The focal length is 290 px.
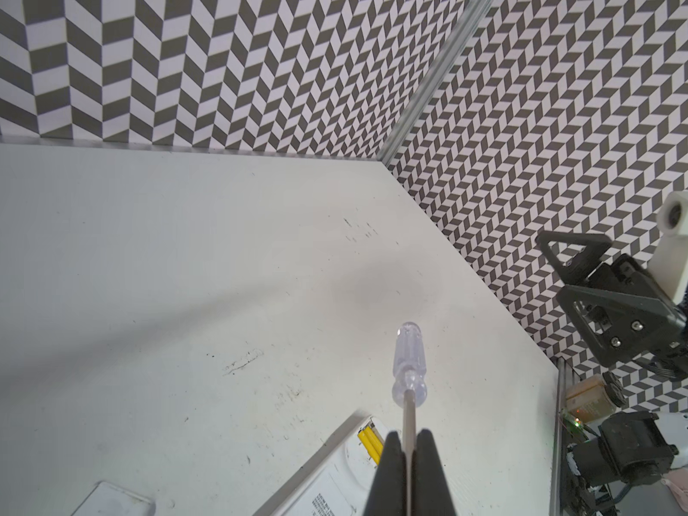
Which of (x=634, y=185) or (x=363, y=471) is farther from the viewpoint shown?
(x=634, y=185)

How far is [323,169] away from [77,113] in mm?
342

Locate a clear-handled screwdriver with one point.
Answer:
[409,357]

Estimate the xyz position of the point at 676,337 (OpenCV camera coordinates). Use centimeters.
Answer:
(25.3, 5.5, 17.3)

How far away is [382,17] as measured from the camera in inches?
20.47

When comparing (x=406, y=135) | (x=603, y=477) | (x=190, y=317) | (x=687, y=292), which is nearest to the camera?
(x=687, y=292)

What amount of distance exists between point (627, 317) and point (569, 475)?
15.31 inches

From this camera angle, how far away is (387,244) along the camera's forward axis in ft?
1.892

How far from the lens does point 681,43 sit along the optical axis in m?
0.450

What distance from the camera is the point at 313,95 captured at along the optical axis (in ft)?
1.807

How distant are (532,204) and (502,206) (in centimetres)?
7.0

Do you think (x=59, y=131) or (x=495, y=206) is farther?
(x=495, y=206)

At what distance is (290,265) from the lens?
418 mm

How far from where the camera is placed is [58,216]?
327 millimetres

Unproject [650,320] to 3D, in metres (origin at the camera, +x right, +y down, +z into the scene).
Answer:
(0.235, 0.043, 0.179)

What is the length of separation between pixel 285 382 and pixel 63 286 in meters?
0.194

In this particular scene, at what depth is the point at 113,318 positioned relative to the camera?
11.27 inches

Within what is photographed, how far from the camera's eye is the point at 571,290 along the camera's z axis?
0.217 metres
